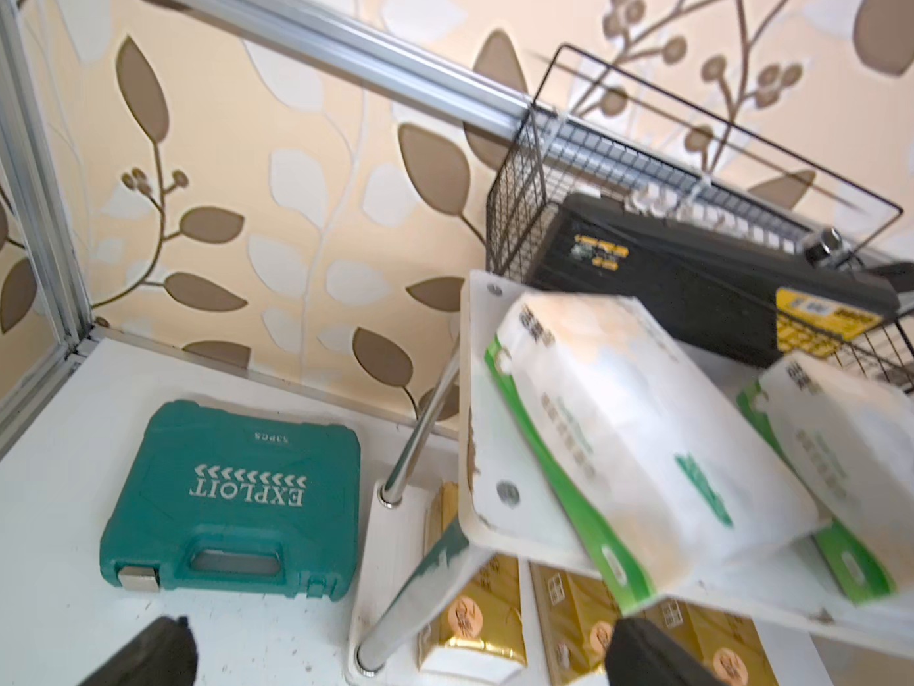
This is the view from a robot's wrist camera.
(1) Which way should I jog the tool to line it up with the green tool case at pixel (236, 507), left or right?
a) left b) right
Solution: a
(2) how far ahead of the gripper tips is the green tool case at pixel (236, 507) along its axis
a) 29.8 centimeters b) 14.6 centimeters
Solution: a
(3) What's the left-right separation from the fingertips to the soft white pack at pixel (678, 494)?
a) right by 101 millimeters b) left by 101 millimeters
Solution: a
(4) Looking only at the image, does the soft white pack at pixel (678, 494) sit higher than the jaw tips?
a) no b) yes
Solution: b
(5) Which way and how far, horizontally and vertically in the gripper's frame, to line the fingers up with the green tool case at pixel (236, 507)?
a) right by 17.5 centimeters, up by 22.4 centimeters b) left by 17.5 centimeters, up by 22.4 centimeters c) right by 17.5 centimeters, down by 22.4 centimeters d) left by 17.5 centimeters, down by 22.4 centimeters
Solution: d
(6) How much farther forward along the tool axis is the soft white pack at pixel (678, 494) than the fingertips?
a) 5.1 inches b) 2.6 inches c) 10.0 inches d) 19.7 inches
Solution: b
